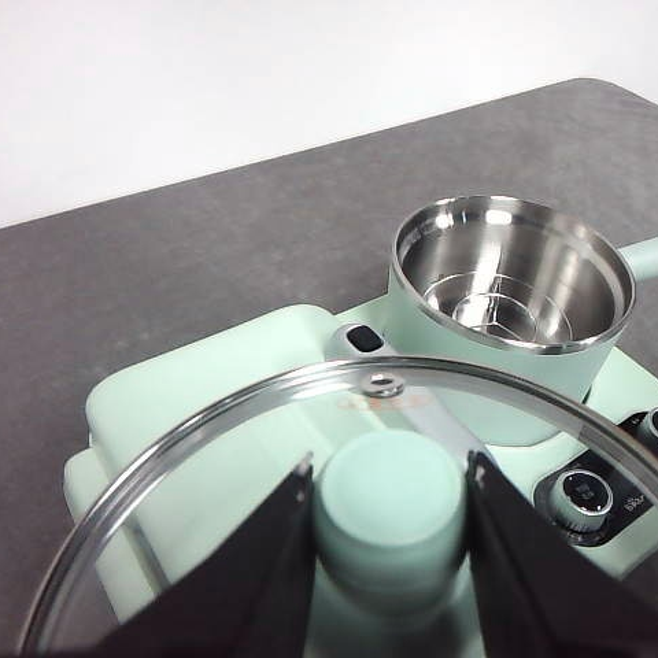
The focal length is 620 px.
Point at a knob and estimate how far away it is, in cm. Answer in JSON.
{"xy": [580, 501], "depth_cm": 35.3}
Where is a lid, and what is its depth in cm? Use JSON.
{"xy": [328, 506], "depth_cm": 10.4}
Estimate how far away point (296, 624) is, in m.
0.105
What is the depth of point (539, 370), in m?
0.359
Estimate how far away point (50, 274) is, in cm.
56.2
